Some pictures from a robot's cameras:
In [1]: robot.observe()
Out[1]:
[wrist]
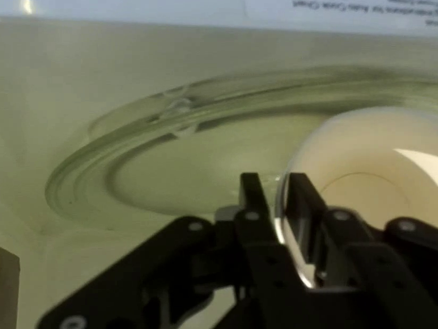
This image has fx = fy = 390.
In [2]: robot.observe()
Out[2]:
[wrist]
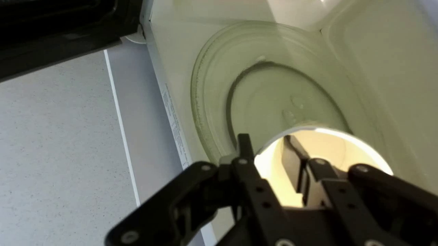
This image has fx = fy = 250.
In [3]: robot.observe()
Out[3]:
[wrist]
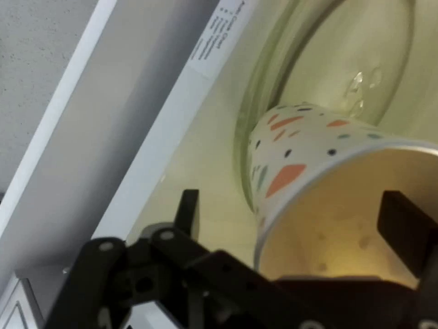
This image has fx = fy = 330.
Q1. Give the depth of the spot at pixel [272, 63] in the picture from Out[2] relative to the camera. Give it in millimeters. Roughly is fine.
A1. 325 mm

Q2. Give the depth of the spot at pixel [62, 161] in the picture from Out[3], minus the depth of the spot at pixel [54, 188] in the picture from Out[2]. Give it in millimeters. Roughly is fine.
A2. -449 mm

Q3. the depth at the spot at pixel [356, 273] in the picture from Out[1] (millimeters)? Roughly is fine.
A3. 99 mm

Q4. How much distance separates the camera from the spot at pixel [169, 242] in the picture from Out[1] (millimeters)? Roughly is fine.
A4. 111 mm

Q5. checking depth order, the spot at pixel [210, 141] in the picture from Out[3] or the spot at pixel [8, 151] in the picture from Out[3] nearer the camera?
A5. the spot at pixel [210, 141] in the picture from Out[3]

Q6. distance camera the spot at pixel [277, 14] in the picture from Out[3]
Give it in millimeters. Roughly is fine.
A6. 185 mm

